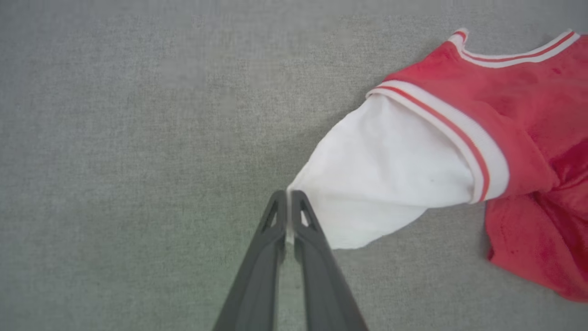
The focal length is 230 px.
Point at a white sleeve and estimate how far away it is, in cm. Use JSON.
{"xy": [384, 170], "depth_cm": 11.5}
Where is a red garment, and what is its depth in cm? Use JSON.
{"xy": [505, 102], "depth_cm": 15.0}
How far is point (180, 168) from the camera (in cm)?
14.4
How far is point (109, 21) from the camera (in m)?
0.172
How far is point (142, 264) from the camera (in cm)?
13.3
